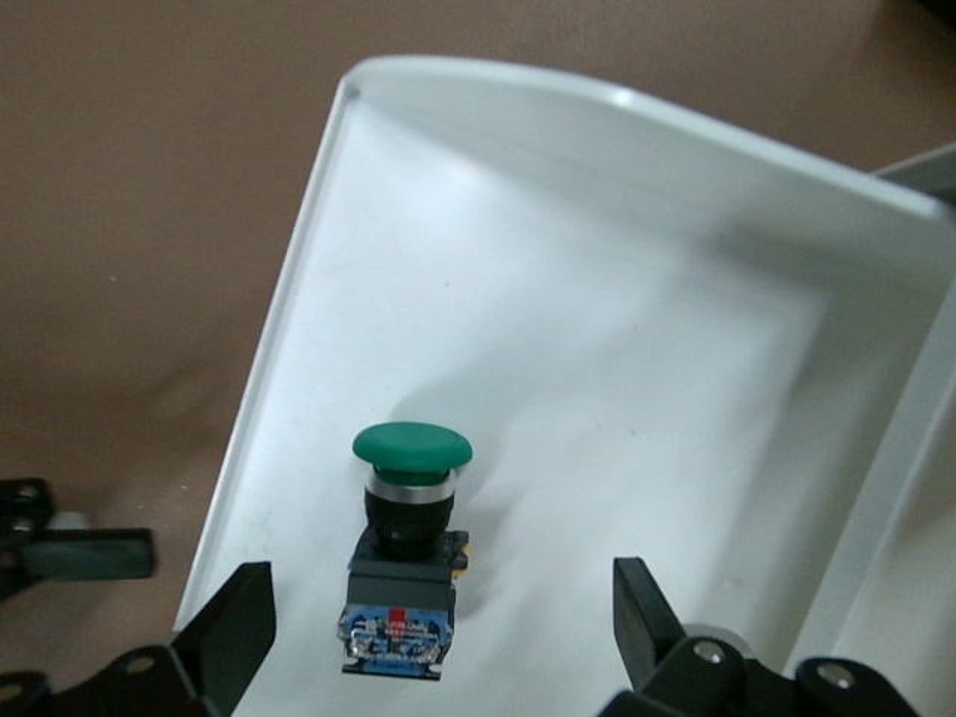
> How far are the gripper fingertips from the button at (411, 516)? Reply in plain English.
The button at (411, 516) is 0.025 m away.
